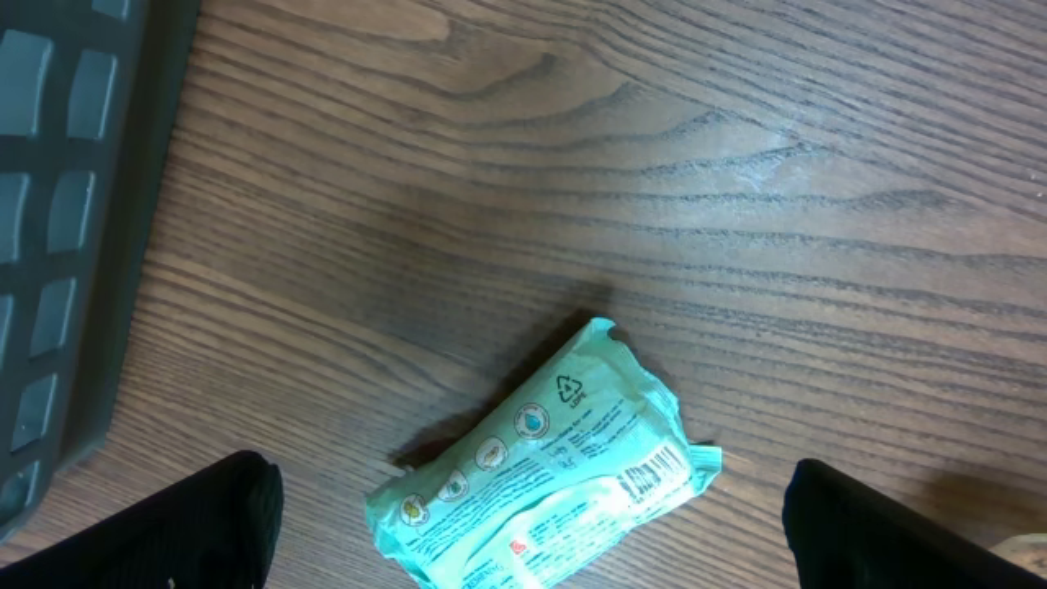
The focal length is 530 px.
the barcode label real-world length (inches)	0.9
